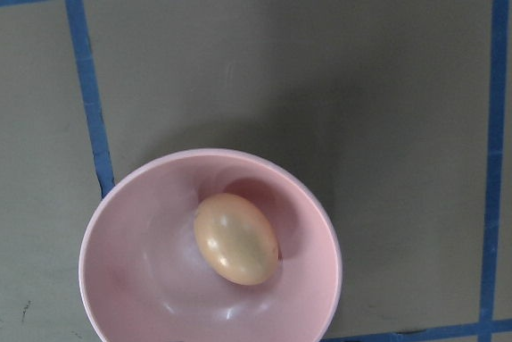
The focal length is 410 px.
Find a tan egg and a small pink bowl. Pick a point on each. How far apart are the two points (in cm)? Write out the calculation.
Tan egg: pixel (235, 239), depth ≈ 22.8 cm
Small pink bowl: pixel (97, 269), depth ≈ 22.1 cm
Offset across the image ≈ 7.6 cm
Depth offset = 22.8 − 22.1 = 0.7 cm
Distance = √(offset across the image² + depth offset²) = √(7.6² + 0.7²) = 7.6 cm
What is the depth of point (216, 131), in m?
0.25
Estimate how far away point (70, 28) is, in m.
0.23
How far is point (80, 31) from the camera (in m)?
0.23
